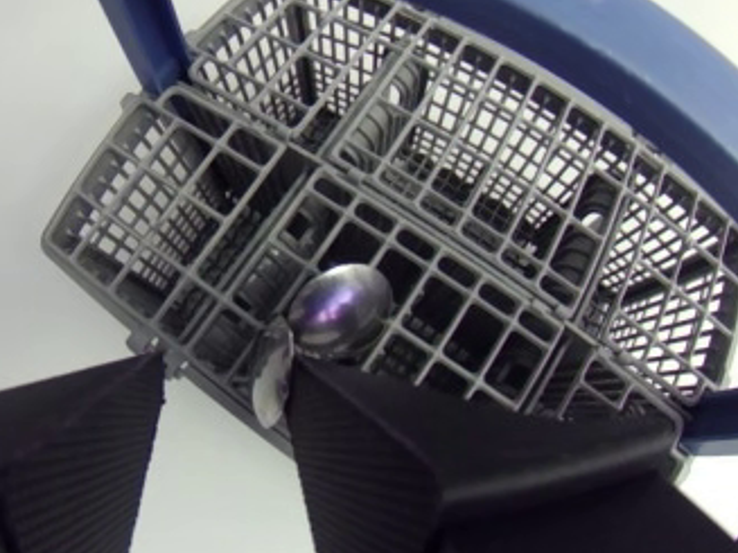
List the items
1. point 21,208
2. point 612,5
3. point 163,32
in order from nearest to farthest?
point 612,5
point 163,32
point 21,208

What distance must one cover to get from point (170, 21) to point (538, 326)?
0.137 meters

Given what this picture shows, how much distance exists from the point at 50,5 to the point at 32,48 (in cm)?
4.5

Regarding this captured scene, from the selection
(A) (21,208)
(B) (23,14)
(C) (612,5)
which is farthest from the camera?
(B) (23,14)

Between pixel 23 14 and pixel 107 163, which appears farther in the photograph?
pixel 23 14

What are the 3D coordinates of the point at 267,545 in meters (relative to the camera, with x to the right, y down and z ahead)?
(-0.044, 0.139, 0.235)

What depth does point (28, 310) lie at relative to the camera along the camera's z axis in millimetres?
253

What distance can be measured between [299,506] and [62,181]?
0.780ft

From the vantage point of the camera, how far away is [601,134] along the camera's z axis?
0.537 ft

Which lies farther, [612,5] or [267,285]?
[267,285]

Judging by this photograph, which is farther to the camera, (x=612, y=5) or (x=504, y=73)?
(x=504, y=73)

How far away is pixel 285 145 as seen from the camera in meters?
0.145

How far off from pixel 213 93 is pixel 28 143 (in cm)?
21.5

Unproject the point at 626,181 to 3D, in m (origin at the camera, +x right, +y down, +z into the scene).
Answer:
(0.092, -0.030, 0.162)

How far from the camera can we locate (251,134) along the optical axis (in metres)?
0.148

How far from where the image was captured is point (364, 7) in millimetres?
173

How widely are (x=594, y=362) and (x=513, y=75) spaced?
0.323 feet

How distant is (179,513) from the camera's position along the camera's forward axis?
236 mm

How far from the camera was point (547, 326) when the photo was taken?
0.464 feet

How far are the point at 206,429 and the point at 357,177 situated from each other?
0.546 feet

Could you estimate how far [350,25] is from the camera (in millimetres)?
168

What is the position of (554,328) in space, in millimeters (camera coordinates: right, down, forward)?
(54, 15, 140)

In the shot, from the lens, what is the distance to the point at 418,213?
0.145 m
